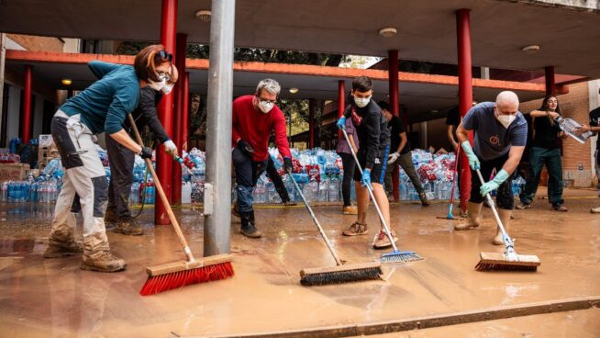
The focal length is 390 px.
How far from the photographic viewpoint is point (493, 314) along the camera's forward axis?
90.1 inches

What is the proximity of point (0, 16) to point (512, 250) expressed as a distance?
8.29 meters

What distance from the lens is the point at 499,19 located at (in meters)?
6.62

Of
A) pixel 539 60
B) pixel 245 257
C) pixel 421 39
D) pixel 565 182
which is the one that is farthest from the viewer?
pixel 565 182

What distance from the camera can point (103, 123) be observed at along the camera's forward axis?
10.5 feet

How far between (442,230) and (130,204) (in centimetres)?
524

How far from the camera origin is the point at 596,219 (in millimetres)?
5859

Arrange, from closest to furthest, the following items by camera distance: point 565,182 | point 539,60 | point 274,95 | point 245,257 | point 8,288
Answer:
point 8,288
point 245,257
point 274,95
point 539,60
point 565,182

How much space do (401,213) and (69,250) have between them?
484 cm

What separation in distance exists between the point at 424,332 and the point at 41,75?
42.8ft

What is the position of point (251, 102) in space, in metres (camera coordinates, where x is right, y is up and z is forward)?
(-0.54, 0.75, 4.34)

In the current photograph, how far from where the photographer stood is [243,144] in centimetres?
432

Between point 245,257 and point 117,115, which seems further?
point 245,257

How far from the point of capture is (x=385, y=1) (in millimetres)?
6074

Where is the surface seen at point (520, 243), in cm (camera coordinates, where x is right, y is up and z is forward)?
(236, -80, 414)

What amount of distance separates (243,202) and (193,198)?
10.9 ft

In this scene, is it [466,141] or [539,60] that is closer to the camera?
[466,141]

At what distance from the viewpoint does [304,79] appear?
11.5 meters

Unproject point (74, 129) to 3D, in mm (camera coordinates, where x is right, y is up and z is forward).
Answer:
(-1733, 307, 2977)

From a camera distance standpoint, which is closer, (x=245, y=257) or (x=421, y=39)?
(x=245, y=257)

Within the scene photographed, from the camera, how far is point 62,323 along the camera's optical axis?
2.01 meters

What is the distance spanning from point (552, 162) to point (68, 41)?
1743cm

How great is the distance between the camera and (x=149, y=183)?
6.82m
